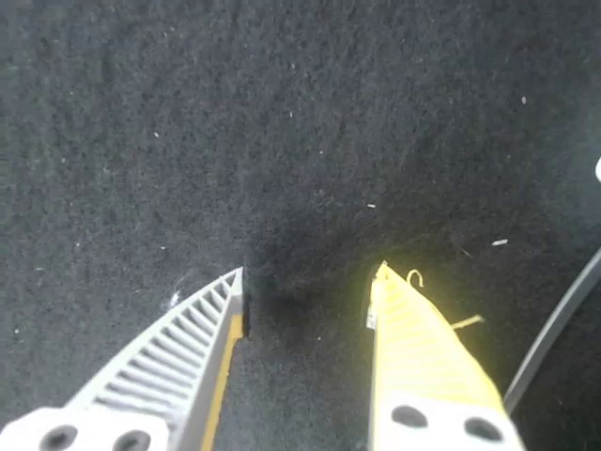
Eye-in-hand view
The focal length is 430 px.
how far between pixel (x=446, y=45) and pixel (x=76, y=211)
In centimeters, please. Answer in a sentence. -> I get 12.6 centimetres.
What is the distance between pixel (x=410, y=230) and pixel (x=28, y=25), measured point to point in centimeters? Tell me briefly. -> Around 14.0 centimetres.
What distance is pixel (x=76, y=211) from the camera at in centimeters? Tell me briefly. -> About 14.0 centimetres from the camera.
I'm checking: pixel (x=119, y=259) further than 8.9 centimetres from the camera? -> yes
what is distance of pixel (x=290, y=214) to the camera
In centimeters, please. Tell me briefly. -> About 13.1 centimetres from the camera.
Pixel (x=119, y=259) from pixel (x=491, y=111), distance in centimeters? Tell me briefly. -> Approximately 12.2 centimetres.
